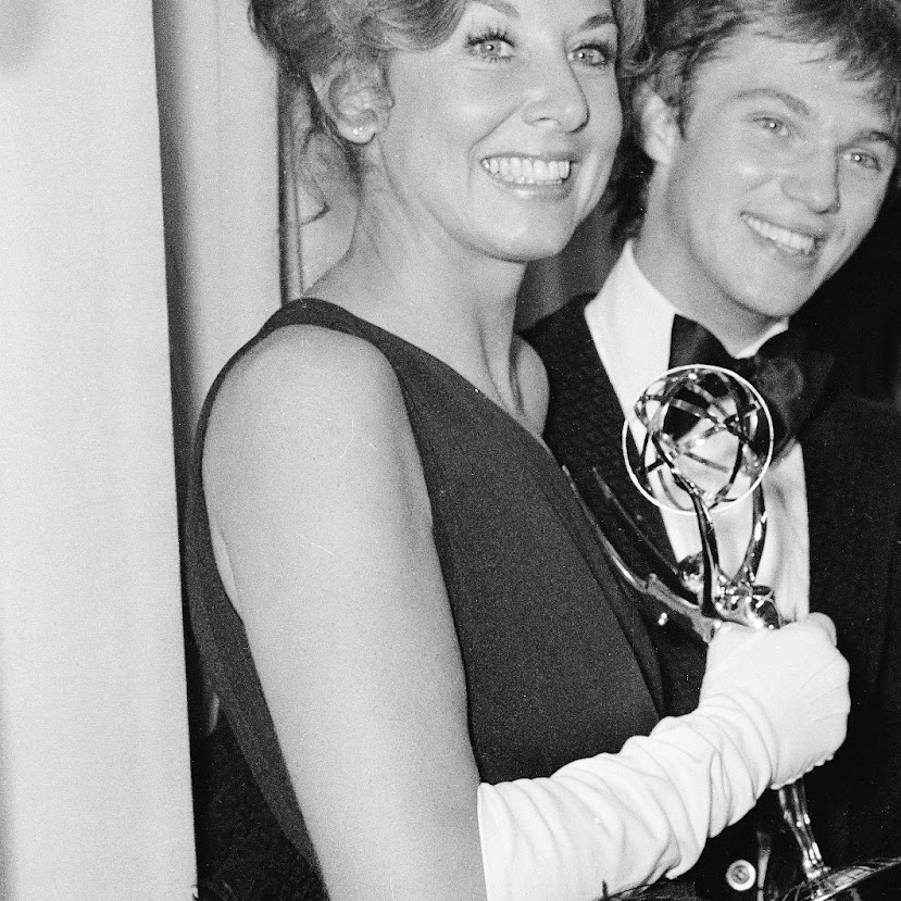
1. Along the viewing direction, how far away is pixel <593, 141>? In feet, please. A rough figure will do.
Depth: 5 feet.
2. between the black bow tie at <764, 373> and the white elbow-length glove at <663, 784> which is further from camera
The more distant is the black bow tie.
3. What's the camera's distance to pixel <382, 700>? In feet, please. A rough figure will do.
5 feet.
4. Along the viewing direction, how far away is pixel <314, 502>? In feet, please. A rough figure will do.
Close to 5 feet.
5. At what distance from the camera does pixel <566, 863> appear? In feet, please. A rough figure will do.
Around 5 feet.
